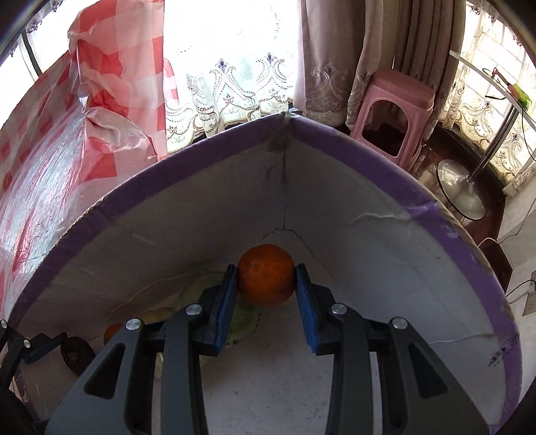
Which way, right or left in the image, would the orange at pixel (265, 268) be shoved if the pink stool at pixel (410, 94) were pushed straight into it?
left
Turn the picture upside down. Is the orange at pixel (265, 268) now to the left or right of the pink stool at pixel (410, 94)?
right
